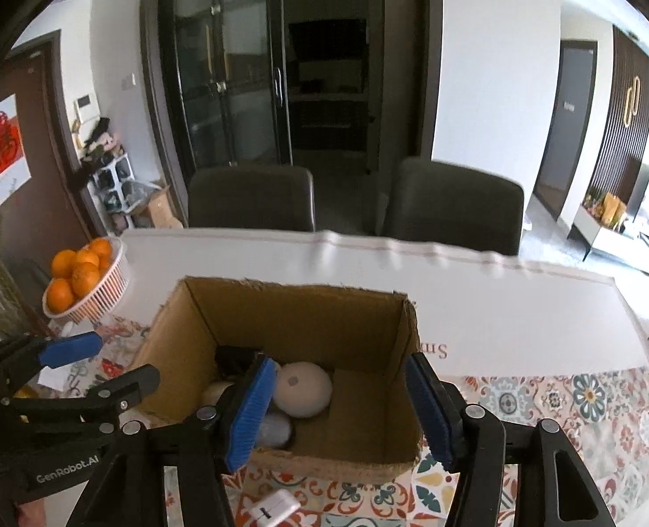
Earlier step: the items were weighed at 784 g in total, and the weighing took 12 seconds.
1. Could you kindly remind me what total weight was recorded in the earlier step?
784 g
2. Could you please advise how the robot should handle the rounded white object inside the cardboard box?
Gently, with a light grip
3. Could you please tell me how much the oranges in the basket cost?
I'm sorry, but the price of the oranges can't be told from the photo.
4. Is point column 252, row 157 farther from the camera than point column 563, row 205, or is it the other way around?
point column 563, row 205
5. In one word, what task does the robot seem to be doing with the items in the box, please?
Picking
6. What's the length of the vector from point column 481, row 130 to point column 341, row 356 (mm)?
1255
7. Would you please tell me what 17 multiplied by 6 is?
It is 102
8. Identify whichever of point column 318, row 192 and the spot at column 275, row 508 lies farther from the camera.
point column 318, row 192
